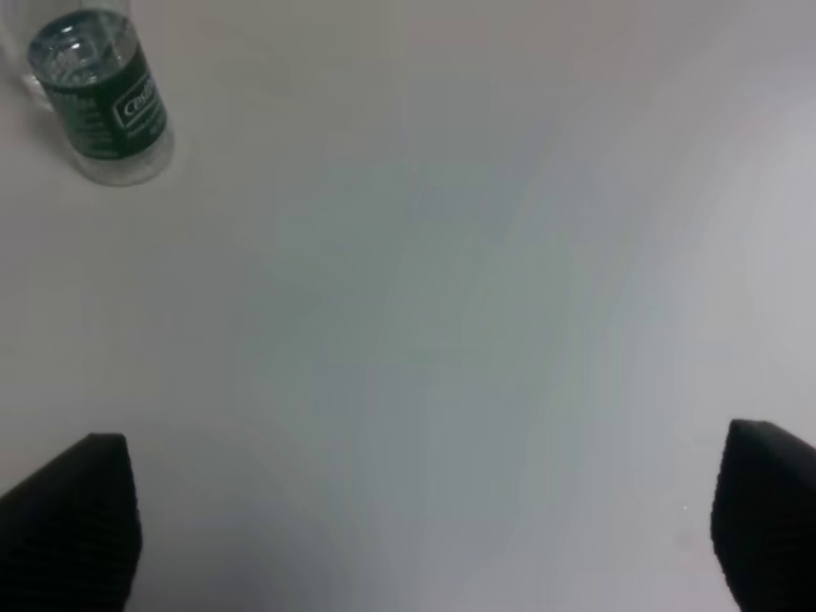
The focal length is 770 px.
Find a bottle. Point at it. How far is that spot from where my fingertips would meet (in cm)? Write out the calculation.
Where the fingertips would meet: pixel (435, 508), depth ≈ 12.0 cm
Bottle: pixel (86, 56), depth ≈ 38.6 cm
Forward = object depth - fingertip depth = 38.6 - 12.0 = 26.6 cm
Right of the fingertips ≈ -16.3 cm
Down from the fingertips ≈ -15.7 cm
Total distance = sqrt(forward^2 + right^2 + down^2) = sqrt(26.6^2 + (-16.3)^2 + (-15.7)^2) = 34.9 cm
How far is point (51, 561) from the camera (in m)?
0.096
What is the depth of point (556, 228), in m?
0.438
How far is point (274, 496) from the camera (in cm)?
35.0
